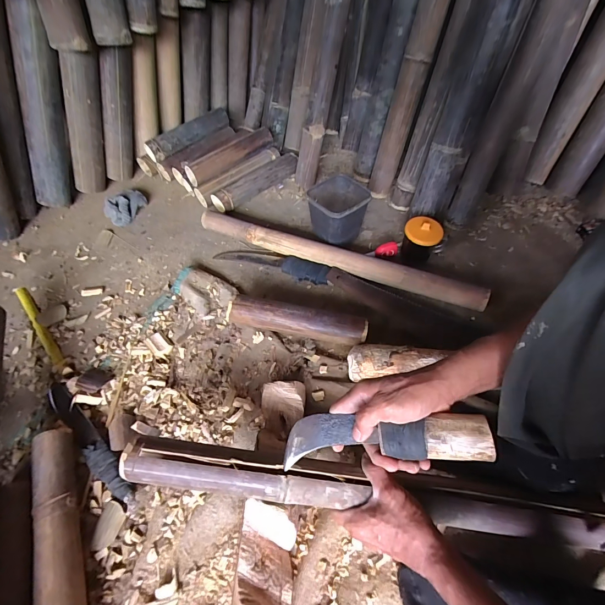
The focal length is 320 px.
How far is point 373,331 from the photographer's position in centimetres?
62.9

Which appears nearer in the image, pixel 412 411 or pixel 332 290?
pixel 412 411

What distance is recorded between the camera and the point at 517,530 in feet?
1.308

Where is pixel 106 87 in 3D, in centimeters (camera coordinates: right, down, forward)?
(-48.5, -53.1, 79.1)

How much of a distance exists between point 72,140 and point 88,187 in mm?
114

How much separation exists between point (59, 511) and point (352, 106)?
42.71 inches

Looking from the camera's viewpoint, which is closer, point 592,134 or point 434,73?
point 434,73

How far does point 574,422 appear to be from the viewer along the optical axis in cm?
28.3

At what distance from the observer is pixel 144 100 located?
2.821ft

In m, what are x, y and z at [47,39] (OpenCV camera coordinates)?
(-0.518, -0.534, 0.650)

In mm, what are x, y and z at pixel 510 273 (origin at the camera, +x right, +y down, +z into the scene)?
(458, -65, 705)

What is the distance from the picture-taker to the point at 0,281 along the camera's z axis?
0.728m

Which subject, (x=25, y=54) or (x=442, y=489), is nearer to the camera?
(x=442, y=489)

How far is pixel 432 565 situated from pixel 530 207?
85.2 cm

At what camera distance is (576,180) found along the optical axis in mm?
792

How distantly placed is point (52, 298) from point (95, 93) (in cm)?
50.8

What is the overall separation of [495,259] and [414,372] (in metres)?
0.517

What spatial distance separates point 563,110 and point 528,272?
16.03 inches

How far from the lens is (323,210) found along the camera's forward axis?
26.00 inches

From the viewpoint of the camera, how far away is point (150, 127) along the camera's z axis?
90.4 centimetres

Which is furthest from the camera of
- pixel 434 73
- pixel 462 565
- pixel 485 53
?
pixel 434 73

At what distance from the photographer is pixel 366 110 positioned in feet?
3.057

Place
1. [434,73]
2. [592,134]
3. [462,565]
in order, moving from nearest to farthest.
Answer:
[462,565]
[434,73]
[592,134]
